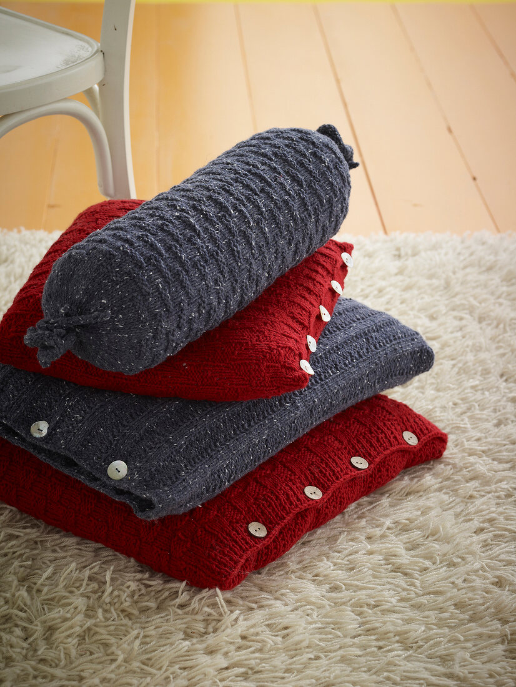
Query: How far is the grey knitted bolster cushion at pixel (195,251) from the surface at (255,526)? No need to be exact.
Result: 1 ft.
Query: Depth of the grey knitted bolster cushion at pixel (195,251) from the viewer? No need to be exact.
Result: 4 ft.
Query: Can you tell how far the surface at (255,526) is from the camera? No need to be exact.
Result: 4 ft.
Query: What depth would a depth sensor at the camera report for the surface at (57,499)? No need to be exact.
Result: 4 ft.
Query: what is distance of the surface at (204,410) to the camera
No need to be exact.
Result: 4 ft.
